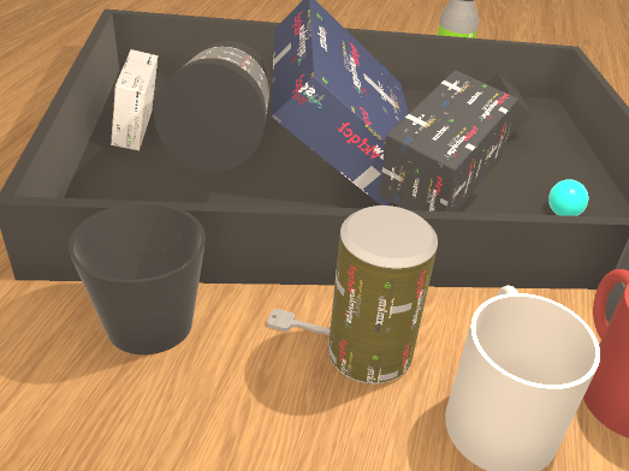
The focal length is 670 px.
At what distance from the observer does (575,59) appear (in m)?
0.859

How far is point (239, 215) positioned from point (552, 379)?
0.875 ft

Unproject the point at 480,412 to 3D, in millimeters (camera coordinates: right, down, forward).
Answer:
(106, 114, 423)

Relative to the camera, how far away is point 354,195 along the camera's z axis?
0.691 m

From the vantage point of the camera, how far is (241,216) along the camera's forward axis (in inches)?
21.14

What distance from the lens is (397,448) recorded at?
0.456 metres

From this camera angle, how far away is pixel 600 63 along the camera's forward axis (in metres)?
1.034

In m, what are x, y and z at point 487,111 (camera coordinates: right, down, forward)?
(0.154, -0.111, 0.591)

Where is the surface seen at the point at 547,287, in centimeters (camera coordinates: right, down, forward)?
(21.2, 4.8, 59.7)

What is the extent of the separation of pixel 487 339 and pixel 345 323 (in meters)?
0.102

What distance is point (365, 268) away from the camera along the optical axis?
17.04 inches

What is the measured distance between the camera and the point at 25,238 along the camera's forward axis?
544 millimetres

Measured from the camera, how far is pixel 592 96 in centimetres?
80.8

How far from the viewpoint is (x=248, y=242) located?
553 mm

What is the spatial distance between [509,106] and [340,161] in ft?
0.531
